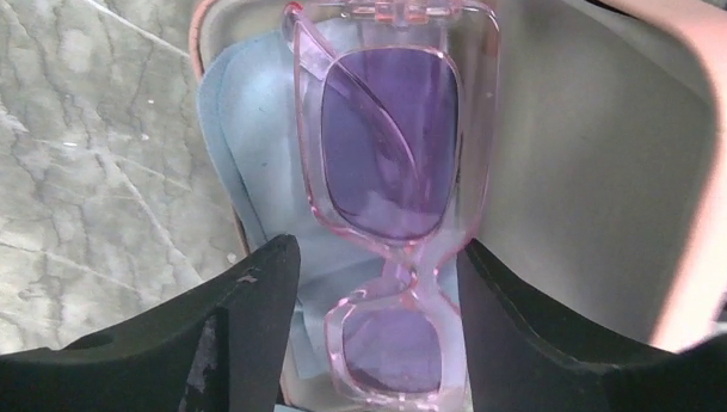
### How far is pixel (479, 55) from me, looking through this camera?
11.7 centimeters

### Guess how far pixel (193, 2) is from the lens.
12.1 centimeters

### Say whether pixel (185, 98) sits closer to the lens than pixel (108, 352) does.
Nope

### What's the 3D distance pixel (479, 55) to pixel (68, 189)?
11.4 centimeters

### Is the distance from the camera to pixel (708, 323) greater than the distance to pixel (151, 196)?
Nope

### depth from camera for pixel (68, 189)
14.4 centimeters

